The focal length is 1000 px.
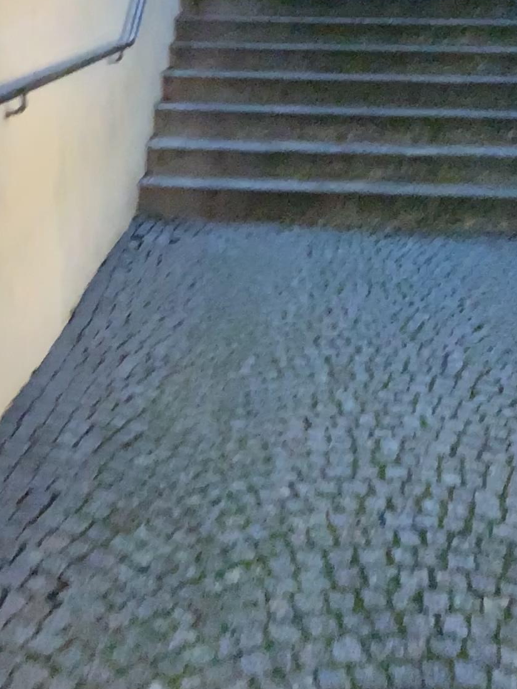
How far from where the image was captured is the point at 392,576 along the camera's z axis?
2.07 m

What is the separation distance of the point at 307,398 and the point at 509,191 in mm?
2375

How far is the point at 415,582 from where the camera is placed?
2059mm

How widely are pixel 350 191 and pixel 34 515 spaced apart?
2919mm

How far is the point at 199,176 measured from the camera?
4.79m

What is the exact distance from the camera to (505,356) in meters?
3.17

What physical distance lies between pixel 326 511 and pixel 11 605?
73cm

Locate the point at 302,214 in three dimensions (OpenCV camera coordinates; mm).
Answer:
(207, -602, 4609)

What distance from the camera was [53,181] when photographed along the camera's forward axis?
2.98 meters

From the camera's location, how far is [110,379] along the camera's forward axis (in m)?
2.89

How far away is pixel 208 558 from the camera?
2096 mm

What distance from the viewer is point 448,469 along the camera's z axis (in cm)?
249

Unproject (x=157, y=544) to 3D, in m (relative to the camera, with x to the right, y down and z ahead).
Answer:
(-0.21, 0.41, 2.13)

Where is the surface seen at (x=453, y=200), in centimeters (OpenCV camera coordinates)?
(93, -69, 473)

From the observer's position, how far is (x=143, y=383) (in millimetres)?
2879

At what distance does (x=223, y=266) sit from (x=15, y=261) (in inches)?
55.3
